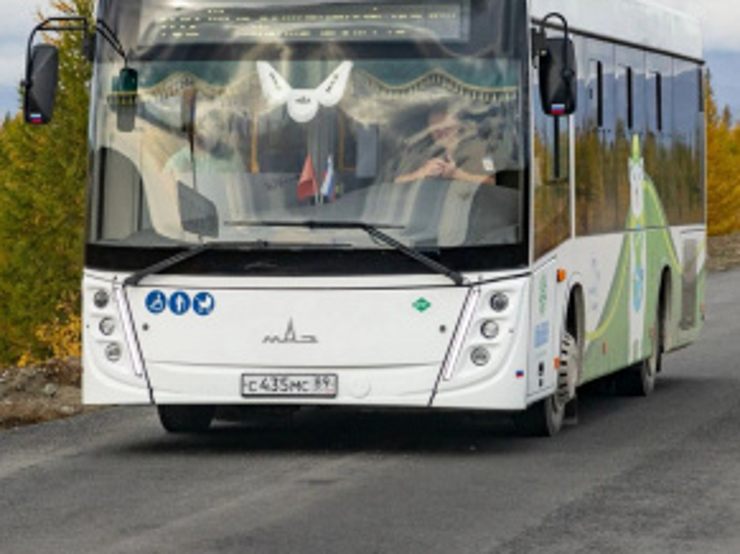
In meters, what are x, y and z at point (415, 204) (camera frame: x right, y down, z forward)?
(0.26, -0.42, 12.95)

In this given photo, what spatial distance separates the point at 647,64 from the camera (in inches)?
659

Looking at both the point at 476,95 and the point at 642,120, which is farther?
the point at 642,120

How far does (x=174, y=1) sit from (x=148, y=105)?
64cm

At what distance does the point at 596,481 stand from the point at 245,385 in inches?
86.7

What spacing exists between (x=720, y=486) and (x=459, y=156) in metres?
2.48

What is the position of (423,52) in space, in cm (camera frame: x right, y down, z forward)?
(31, -132, 1312)

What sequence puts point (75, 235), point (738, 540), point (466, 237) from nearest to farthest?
1. point (738, 540)
2. point (466, 237)
3. point (75, 235)

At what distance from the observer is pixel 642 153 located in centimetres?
1653

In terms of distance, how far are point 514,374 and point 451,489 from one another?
1.33 meters

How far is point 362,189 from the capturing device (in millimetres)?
12939

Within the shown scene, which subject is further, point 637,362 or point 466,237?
point 637,362

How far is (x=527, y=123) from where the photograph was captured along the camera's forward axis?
42.9 feet

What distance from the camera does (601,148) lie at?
1511cm

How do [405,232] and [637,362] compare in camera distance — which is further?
[637,362]

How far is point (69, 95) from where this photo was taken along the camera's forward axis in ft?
169

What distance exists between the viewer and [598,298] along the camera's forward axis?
15.1 metres

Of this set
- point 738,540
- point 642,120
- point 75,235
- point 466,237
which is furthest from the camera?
point 75,235

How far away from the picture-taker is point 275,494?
11.7 meters

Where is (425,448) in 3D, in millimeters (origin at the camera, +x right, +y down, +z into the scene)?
(345, 1056, 13832)

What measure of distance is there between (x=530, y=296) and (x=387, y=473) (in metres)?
1.41

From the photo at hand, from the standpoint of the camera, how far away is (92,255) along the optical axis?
1339 cm

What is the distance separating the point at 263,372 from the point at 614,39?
4081 millimetres
